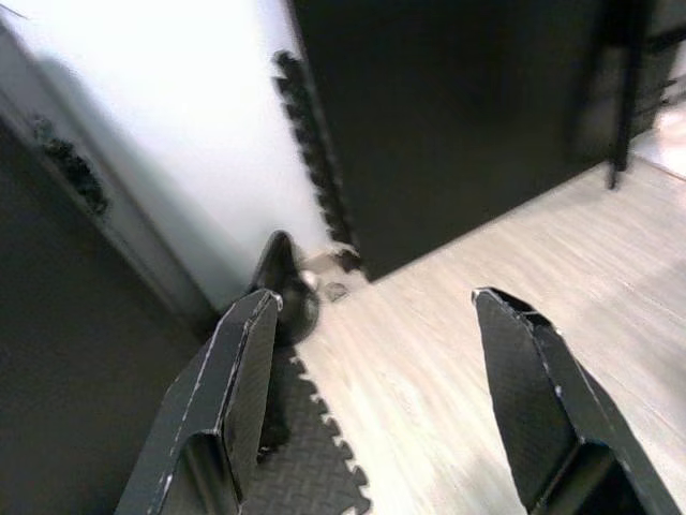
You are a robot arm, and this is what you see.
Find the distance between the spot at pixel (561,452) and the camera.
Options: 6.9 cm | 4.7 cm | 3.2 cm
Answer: 6.9 cm
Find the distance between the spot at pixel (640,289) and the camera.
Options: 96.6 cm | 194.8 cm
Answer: 96.6 cm
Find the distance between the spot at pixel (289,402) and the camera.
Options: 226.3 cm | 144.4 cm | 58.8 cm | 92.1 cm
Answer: 92.1 cm
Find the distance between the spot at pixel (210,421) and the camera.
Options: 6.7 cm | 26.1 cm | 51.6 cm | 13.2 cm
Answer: 6.7 cm
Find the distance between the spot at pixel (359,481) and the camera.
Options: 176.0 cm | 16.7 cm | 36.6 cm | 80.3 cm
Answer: 80.3 cm
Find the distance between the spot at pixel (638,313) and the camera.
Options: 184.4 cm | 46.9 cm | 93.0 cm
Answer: 93.0 cm
